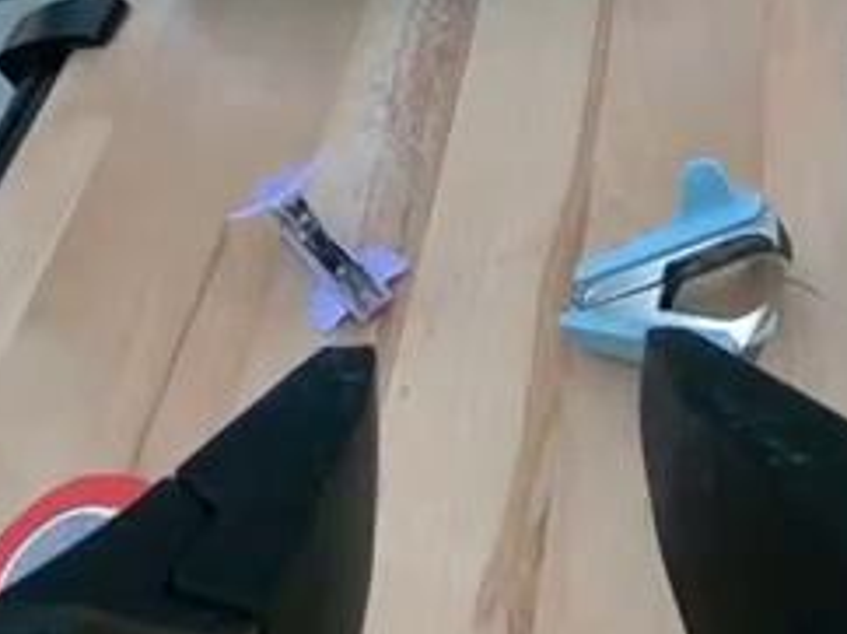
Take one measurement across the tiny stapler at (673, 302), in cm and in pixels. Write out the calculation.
Physical span ≈ 4.8 cm
Edge pixels: (616, 356), (772, 211)
Span in the image = √((772 − 616)² + (356 − 211)²) = 213 px
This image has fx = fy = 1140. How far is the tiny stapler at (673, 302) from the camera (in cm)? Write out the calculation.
Distance from the camera = focal length × physical span ÷ span in the image = 1140 × 4.8 ÷ 213 = 25.7 cm
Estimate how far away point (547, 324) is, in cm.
28.9
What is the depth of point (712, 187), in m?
0.261
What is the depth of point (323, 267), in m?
0.321
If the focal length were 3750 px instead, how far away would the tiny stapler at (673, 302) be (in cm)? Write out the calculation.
Distance from the camera = focal length × physical span ÷ span in the image = 3750 × 4.8 ÷ 213 = 84.5 cm
